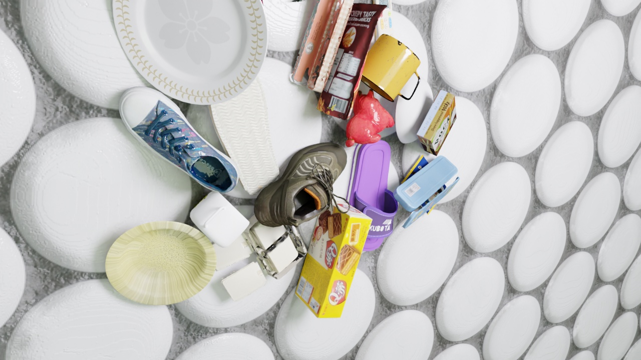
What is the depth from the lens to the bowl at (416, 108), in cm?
97.9
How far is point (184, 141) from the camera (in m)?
0.713
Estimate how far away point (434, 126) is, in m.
0.981
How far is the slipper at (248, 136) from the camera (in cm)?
83.4
